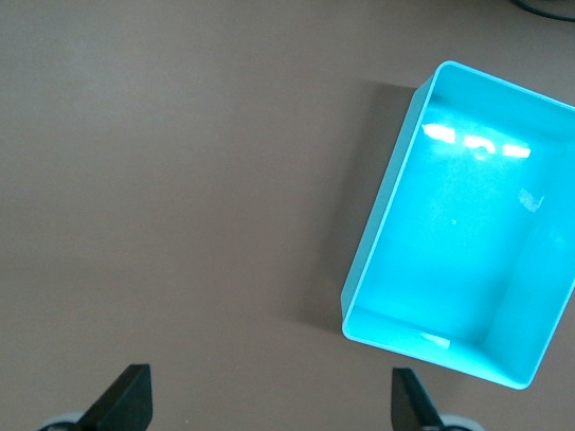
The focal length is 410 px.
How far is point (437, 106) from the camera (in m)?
0.53
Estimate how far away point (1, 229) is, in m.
0.53
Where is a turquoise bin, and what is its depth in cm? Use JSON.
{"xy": [501, 183], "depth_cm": 54.6}
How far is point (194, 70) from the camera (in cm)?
50.7
